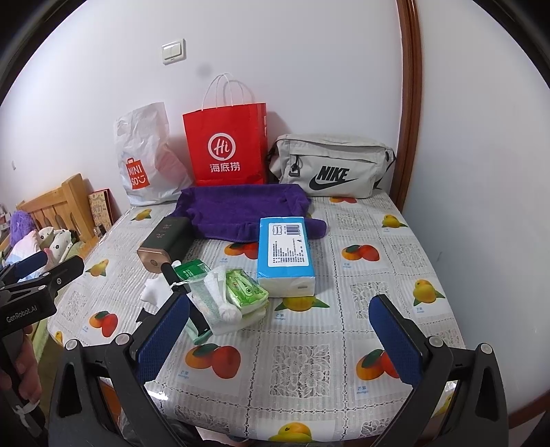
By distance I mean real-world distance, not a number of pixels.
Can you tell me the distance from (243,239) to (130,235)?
0.351 metres

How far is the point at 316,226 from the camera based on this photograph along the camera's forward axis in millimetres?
458

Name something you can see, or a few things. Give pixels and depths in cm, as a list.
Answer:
- green wet-wipe packs [246,292]: 28.8 cm
- blue tissue pack [285,254]: 34.5 cm

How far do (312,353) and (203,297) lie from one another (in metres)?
0.176

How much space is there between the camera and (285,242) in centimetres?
36.7

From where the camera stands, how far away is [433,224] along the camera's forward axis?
21.14 inches

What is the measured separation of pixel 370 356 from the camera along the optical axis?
0.246 metres

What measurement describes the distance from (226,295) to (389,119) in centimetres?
74.3

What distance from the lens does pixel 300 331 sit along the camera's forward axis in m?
0.291

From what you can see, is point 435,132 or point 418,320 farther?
point 435,132

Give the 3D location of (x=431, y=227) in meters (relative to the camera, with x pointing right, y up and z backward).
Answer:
(0.483, 0.021, -0.551)

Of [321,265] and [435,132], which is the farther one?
[435,132]

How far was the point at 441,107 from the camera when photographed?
399 millimetres

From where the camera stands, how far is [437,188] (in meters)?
0.503

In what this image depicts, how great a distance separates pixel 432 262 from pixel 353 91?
61.0cm

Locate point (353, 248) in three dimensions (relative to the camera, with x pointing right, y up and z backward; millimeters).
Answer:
(159, -32, -434)

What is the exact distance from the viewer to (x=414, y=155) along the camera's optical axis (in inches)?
23.87
